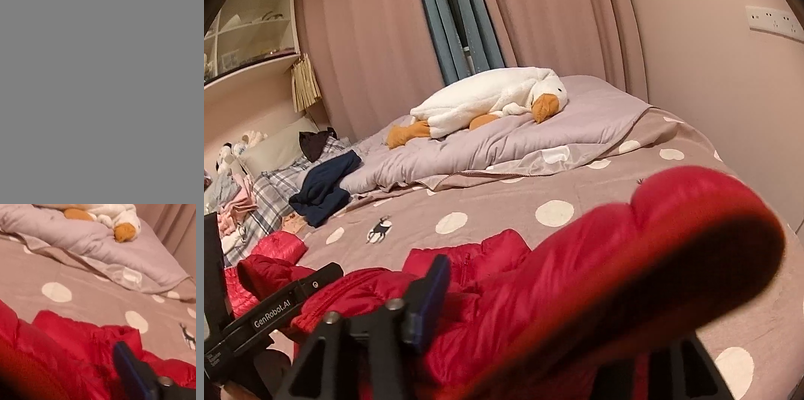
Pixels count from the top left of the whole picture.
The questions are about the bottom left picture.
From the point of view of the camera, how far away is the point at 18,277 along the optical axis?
1.199 ft

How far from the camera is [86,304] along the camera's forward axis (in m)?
0.402

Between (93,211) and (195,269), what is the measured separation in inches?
37.57

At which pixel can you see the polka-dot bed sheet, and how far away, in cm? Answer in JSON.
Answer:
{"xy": [22, 279], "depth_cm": 36.6}

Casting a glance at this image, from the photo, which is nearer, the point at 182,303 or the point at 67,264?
the point at 67,264

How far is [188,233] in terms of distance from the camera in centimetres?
135.3

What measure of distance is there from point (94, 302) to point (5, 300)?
19.6 cm

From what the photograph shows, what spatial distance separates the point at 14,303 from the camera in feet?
1.009

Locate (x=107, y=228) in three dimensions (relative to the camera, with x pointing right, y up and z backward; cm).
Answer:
(4.5, 27.8, -67.8)

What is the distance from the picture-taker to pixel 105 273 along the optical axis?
526mm

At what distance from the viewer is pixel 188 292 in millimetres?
679

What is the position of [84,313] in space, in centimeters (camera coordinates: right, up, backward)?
(-2.7, -2.4, -37.6)

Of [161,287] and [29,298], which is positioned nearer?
[29,298]

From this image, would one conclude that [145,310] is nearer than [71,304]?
No

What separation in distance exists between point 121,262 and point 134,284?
3.27 inches

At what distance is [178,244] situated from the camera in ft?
4.654

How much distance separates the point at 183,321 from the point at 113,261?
0.294 meters

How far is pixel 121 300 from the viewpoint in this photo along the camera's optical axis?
18.81 inches
